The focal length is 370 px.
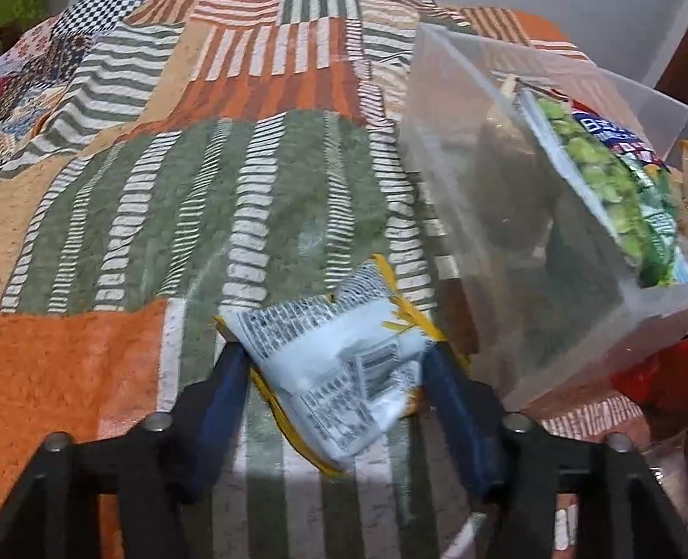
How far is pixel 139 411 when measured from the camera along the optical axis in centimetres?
10.6

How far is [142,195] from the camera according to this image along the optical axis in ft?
0.514

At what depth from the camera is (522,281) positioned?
3.83 inches

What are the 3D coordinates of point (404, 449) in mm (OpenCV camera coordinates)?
(21, 58, 115)

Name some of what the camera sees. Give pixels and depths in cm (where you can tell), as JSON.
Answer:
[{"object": "white snack packet", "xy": [339, 367], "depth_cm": 11.1}, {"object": "green pea bag", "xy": [616, 186], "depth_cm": 6.8}, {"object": "clear plastic bin", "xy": [519, 253]}]

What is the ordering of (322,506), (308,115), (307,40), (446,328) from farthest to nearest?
(307,40) > (308,115) > (446,328) > (322,506)

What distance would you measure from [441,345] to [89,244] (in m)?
0.158

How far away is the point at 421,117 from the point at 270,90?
0.127 metres

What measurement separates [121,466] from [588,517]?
10.0 cm

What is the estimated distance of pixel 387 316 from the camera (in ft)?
0.391

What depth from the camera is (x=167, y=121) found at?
213mm

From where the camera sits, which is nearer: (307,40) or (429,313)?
(429,313)

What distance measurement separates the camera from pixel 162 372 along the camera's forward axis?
113 mm

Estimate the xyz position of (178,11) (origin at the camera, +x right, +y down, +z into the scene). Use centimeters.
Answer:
(-21.5, -34.4, 34.9)

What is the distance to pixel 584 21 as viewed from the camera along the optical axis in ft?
3.867

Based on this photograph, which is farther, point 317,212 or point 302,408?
point 317,212

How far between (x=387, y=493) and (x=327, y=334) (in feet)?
0.187

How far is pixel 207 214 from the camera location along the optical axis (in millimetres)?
146
